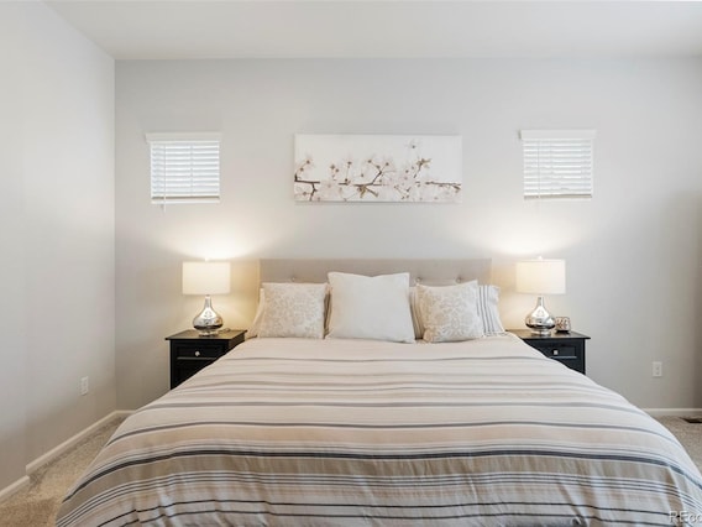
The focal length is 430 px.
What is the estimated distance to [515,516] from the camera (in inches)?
50.9

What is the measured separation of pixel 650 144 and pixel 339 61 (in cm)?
259

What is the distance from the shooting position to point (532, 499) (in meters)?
1.30

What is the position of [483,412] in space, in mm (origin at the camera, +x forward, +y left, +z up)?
(1473, -460, -515)

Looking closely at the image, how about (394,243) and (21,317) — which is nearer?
(21,317)

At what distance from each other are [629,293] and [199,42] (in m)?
3.87

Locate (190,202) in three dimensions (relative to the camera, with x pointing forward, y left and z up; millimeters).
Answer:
(3490, 1305, 499)

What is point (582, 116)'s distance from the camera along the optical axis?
3.43 m

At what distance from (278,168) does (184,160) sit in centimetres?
78

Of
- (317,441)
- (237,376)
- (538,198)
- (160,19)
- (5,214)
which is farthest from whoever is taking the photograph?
(538,198)

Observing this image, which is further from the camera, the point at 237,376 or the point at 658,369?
the point at 658,369

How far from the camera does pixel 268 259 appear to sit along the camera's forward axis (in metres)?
3.41

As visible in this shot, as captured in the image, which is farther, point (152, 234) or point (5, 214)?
point (152, 234)

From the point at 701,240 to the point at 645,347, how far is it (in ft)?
3.16

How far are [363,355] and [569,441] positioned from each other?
1.11m

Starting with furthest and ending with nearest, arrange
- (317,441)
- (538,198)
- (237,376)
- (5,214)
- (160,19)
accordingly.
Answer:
(538,198), (160,19), (5,214), (237,376), (317,441)

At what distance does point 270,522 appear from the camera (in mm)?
1304

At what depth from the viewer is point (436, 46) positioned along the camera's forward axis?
324cm

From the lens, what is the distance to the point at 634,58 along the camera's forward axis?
3.41 m

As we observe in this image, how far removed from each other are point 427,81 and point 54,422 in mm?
3628

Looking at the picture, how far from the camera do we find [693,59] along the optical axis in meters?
3.40

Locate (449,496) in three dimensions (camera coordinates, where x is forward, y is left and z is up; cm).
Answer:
(131, -30, -72)

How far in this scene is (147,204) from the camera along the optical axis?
3502 millimetres
